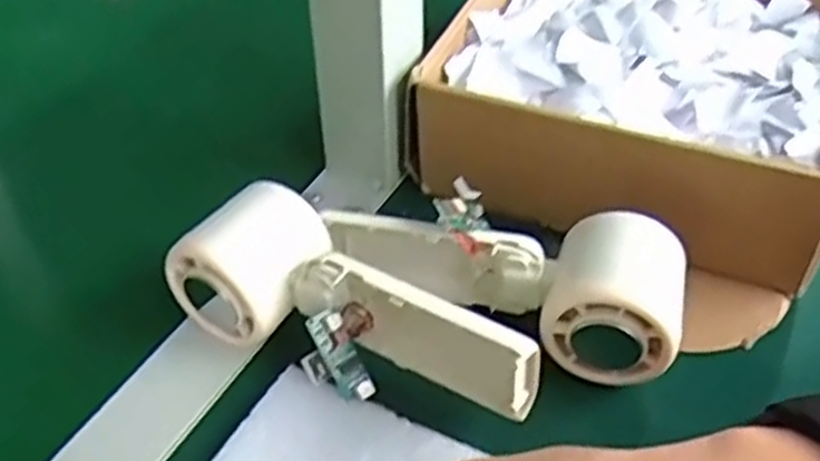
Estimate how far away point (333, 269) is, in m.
0.346
